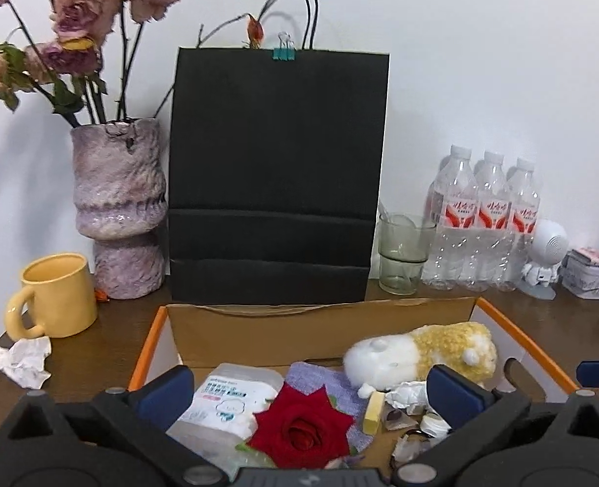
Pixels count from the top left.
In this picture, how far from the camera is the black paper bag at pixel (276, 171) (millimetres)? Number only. 422
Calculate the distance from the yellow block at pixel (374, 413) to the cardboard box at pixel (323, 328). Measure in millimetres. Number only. 106
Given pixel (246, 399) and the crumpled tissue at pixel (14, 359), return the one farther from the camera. crumpled tissue at pixel (14, 359)
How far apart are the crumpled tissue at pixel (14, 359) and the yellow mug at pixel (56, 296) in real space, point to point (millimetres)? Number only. 91
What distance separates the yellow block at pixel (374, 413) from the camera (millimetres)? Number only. 260
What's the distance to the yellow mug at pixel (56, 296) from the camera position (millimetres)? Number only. 351
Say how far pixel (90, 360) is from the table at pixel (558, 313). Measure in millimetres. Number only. 668
